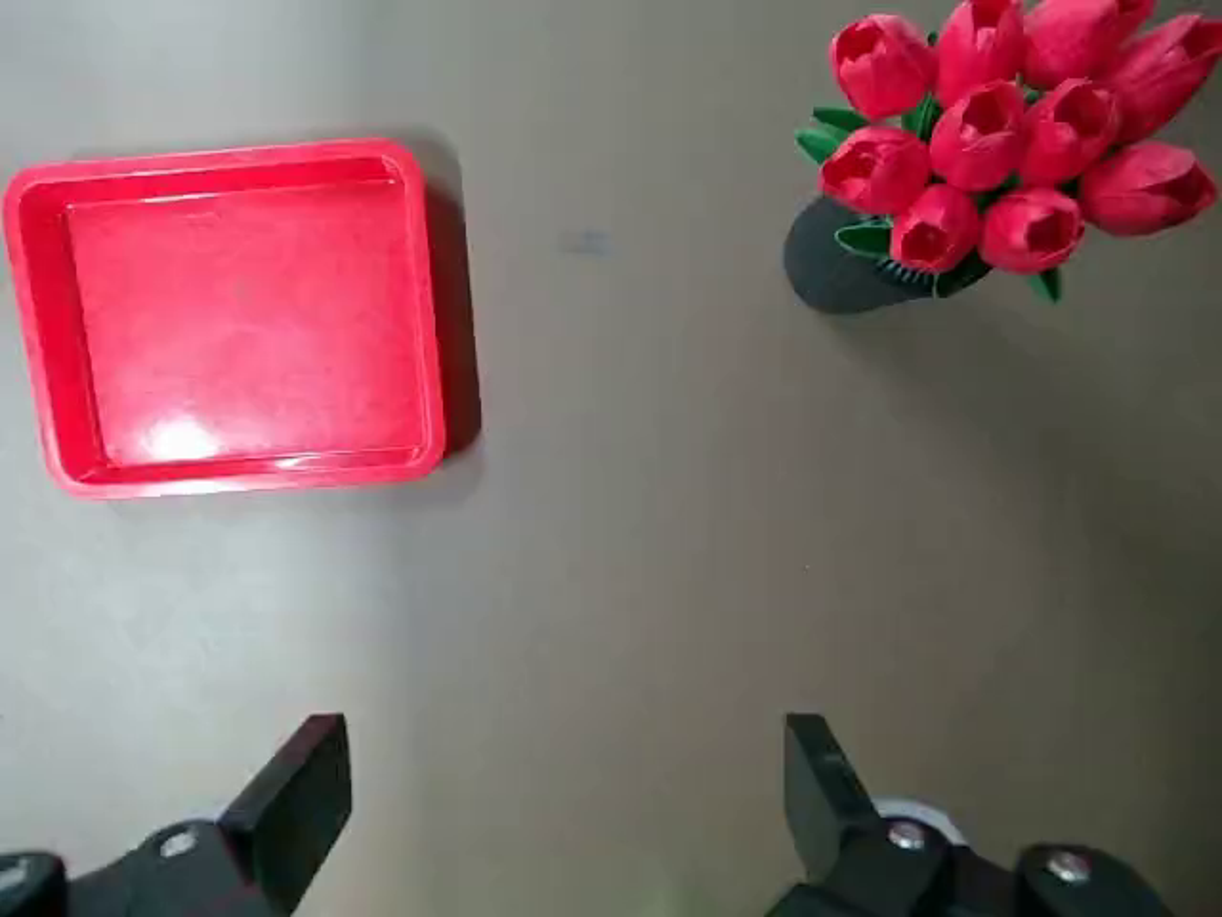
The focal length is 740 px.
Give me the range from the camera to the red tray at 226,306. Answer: ~60.5 cm
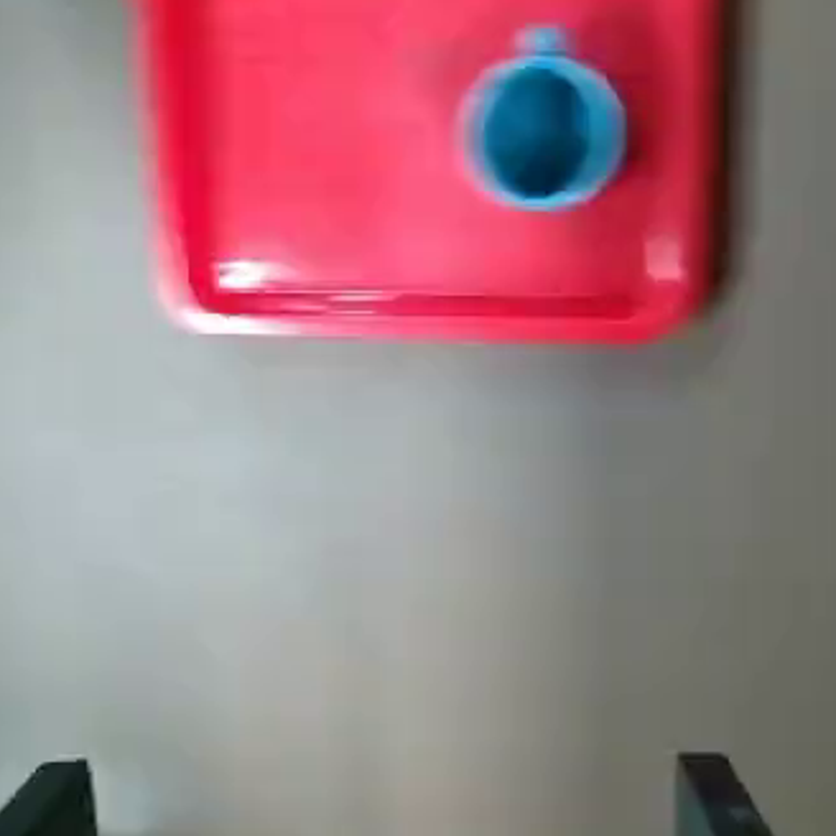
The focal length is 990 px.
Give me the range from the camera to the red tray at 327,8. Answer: ~58.7 cm
